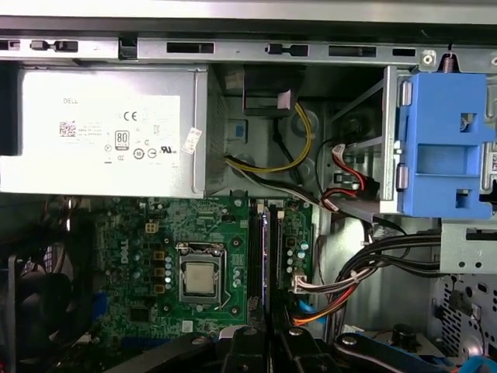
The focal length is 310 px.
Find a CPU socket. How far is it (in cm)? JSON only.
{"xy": [203, 262], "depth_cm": 32.8}
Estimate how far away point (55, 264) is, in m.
0.241
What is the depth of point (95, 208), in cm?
31.7
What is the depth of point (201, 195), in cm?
18.7
